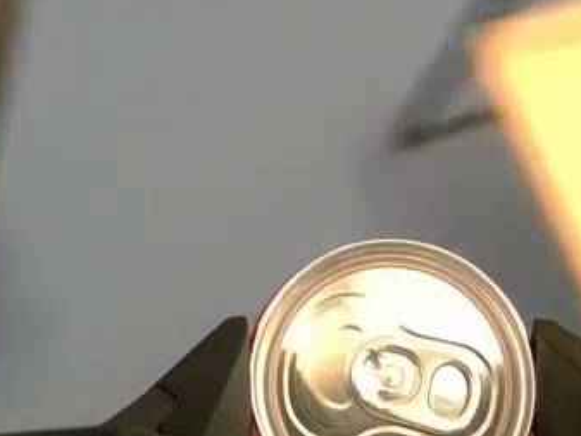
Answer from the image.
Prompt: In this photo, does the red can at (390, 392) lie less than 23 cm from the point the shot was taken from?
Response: Yes

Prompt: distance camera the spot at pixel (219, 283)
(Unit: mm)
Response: 369 mm

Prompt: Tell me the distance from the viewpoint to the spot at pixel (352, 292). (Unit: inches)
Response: 4.1 in

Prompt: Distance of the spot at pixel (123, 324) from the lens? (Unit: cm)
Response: 35.9 cm

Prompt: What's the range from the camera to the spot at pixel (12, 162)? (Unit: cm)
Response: 38.3 cm

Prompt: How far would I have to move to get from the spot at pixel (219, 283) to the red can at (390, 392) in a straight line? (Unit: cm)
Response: 28.0 cm

